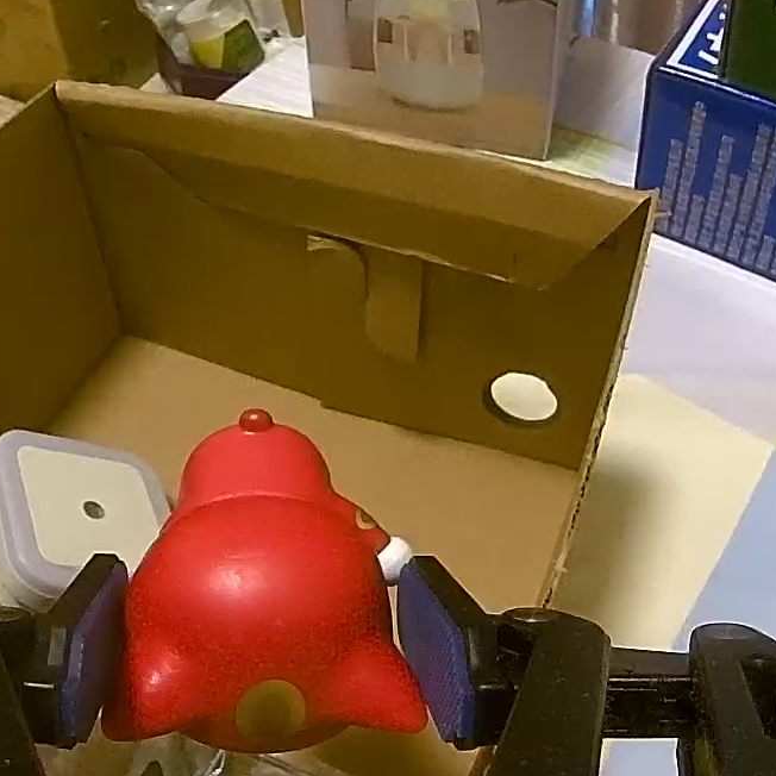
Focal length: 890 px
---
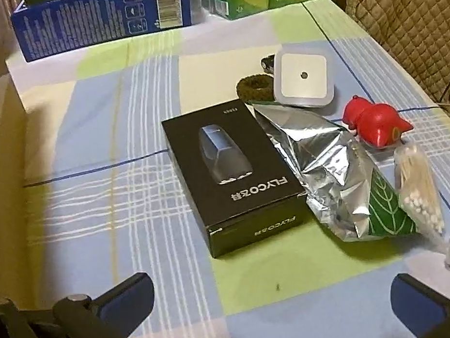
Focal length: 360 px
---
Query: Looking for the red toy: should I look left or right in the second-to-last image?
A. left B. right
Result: A
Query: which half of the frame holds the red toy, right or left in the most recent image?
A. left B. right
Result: B
